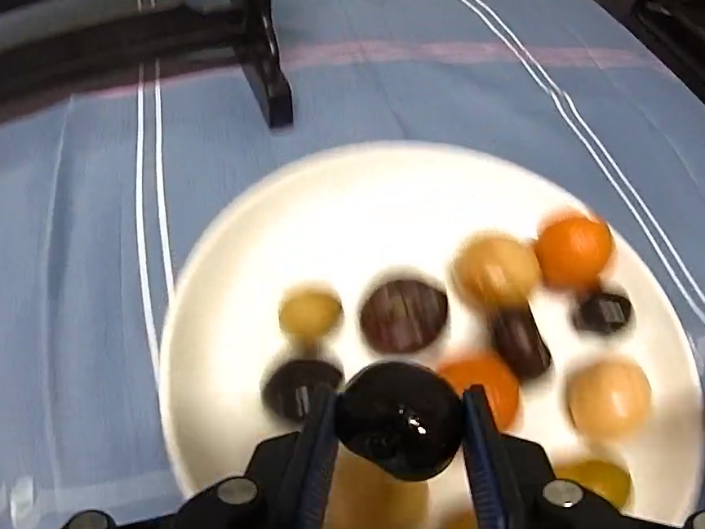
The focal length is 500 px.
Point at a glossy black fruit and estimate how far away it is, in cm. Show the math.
Position in the image: (397, 420)
Edge pixels: (347, 385), (457, 451)
Size in pixels = √((457 - 347)² + (451 - 385)²) = 128 px
Actual size ≈ 3.0 cm
Distance = focal length × actual size / size in pixels = 500 × 3.0 / 128 = 11.7 cm
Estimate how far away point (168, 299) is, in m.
0.231
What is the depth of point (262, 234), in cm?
23.6
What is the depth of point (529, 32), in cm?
43.3
